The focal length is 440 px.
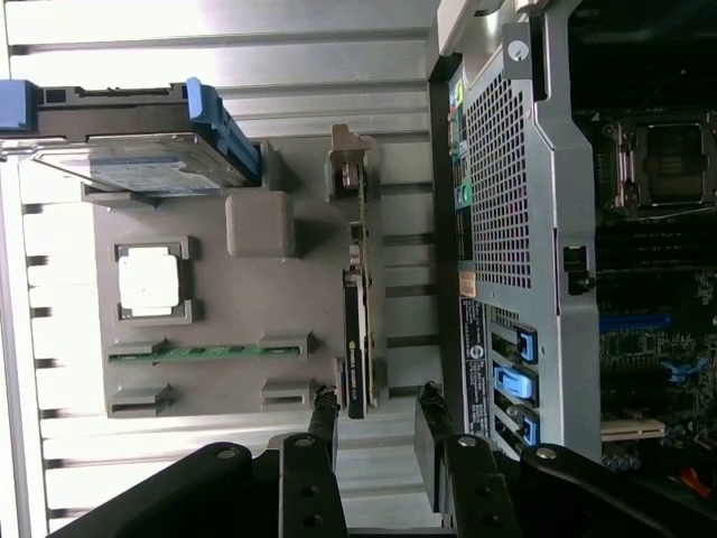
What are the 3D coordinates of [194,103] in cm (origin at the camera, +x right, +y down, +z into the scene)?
(-6.5, -6.8, 17.6)

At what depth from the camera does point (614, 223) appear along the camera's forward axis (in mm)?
328

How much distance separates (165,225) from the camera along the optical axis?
0.33 m

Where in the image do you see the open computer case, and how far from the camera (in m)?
[527,225], 0.204 m

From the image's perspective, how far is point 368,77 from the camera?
0.34 meters

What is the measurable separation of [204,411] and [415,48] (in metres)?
0.33

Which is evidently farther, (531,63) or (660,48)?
(660,48)

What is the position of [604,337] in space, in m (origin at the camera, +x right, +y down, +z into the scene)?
(0.188, 0.049, 0.333)

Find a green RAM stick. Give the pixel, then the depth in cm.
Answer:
[206,352], 32.1 cm

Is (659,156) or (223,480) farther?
(659,156)

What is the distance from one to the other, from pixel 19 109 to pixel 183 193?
0.14m

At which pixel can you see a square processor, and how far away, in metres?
(150, 281), 0.318 metres

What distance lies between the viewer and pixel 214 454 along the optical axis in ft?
0.32

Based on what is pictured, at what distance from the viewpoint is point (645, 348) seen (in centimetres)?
33.4

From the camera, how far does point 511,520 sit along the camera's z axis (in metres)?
0.08

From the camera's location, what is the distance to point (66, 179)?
1.104 feet

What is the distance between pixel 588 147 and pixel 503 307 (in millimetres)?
95

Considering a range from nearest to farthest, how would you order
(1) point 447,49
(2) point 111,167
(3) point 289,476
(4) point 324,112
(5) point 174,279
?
(3) point 289,476 < (2) point 111,167 < (1) point 447,49 < (5) point 174,279 < (4) point 324,112

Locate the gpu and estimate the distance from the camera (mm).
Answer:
(359, 303), 264 mm

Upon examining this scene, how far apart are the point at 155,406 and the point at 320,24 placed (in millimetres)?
312

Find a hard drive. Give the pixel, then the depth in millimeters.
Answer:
(146, 163), 224 millimeters

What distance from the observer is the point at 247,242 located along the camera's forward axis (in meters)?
0.20

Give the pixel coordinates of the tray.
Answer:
(245, 303)
